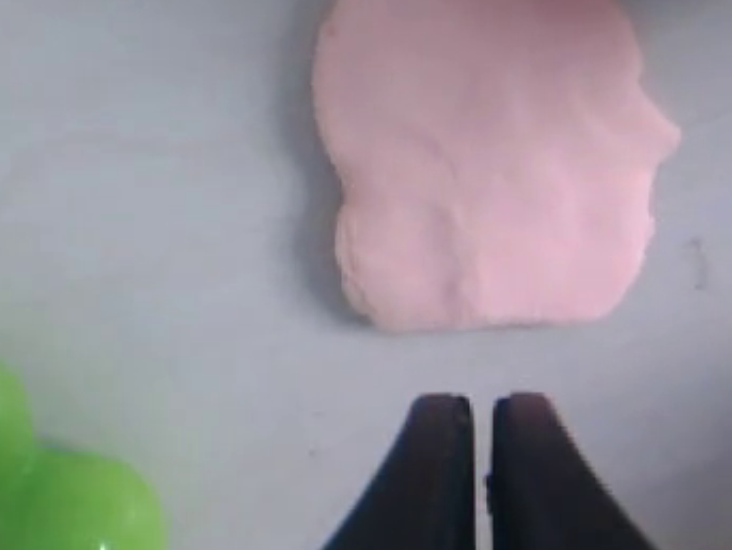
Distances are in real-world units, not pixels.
The point at (x=540, y=30) and the point at (x=656, y=167) sit about 30 millimeters from each other.
The z-distance from the camera to the point at (x=540, y=30) is 160 millimeters.
Between the point at (x=329, y=263) and the point at (x=622, y=11), the distance is 64 millimeters.
The point at (x=485, y=399) is at a depth of 187 millimeters.
Between the point at (x=263, y=427) and the point at (x=622, y=11), the one lying at greater depth is the point at (x=263, y=427).
